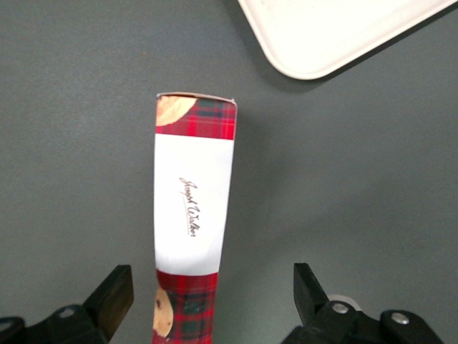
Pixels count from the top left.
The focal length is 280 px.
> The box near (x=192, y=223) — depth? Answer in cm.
Approximately 14.4 centimetres
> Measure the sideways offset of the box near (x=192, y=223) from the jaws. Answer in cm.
Left 0.8 centimetres
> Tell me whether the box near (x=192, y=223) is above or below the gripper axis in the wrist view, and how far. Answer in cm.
Up 3.0 centimetres
